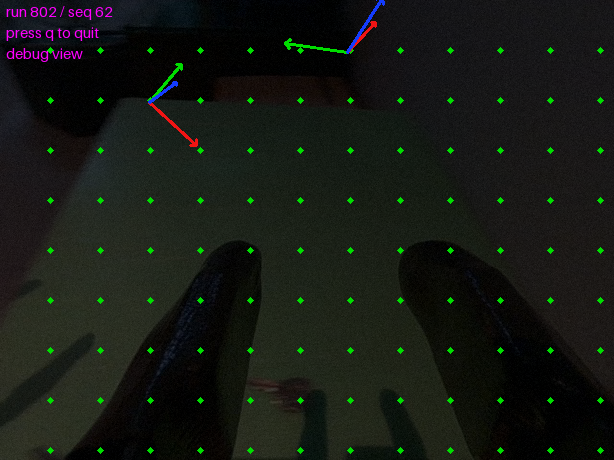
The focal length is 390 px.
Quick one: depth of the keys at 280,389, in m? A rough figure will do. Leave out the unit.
0.29
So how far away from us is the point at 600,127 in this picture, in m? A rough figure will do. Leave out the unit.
0.29
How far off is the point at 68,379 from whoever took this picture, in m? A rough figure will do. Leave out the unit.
0.29
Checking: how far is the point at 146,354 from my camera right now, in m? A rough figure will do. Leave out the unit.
0.06
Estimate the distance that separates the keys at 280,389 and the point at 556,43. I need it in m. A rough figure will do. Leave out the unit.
0.36
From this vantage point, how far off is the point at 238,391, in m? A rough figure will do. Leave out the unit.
0.08
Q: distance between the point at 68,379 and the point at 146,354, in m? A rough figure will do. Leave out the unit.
0.29
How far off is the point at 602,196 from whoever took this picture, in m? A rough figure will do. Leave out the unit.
0.29
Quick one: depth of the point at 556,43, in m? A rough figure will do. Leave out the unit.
0.32
